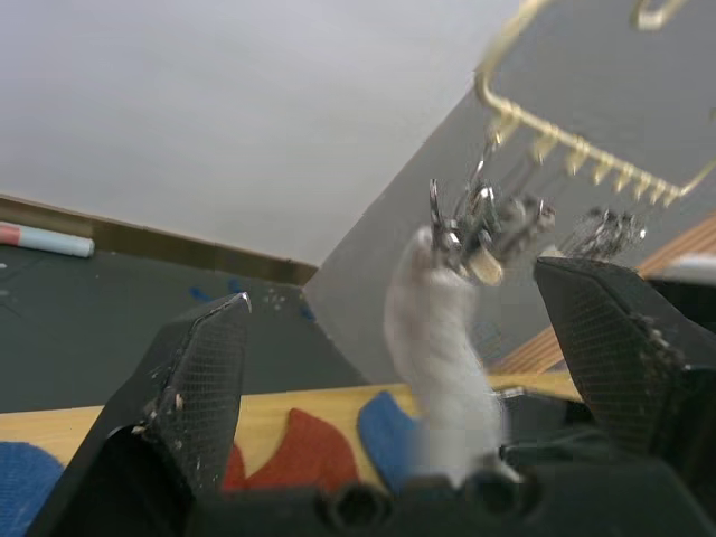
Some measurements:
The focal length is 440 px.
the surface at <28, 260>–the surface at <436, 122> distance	958 millimeters.
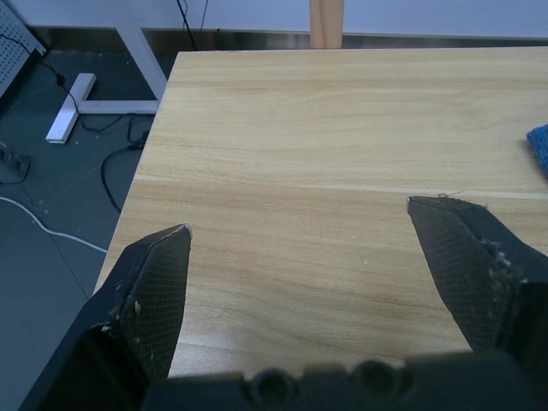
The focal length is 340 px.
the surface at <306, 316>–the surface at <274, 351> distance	20 millimeters.
